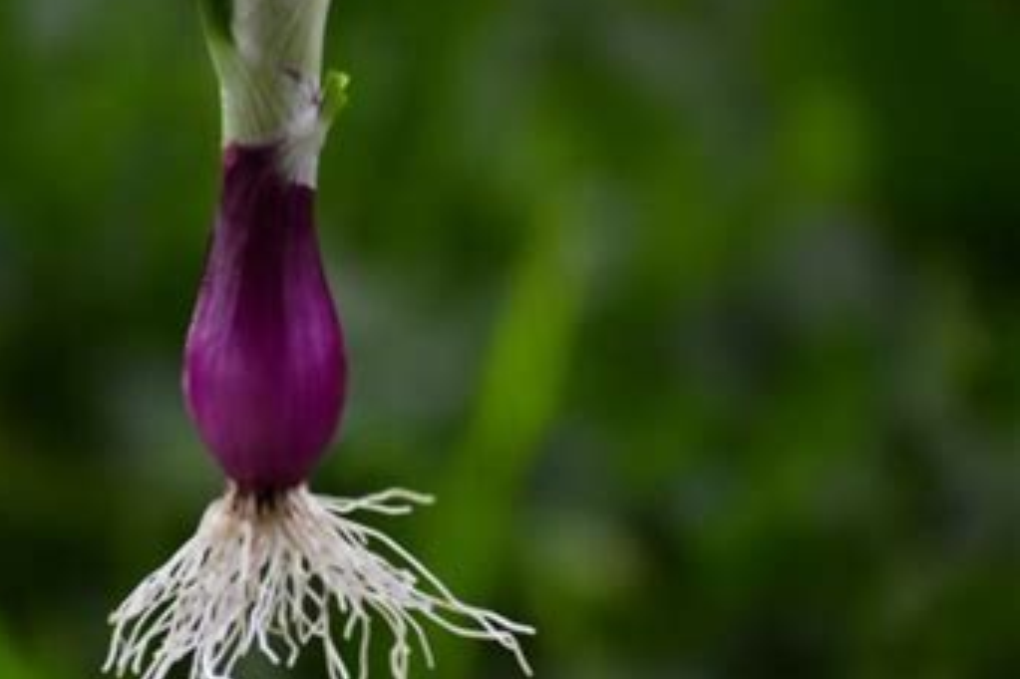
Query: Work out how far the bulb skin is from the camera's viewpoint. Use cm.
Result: 61.8 cm.
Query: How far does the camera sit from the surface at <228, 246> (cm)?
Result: 62.6 cm.
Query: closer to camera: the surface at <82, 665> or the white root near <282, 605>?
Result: The white root near <282, 605>.
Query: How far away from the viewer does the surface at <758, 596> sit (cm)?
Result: 98.5 cm.
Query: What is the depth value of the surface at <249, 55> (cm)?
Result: 61.5 cm.
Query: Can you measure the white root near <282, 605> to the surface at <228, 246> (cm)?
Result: 7.0 cm.
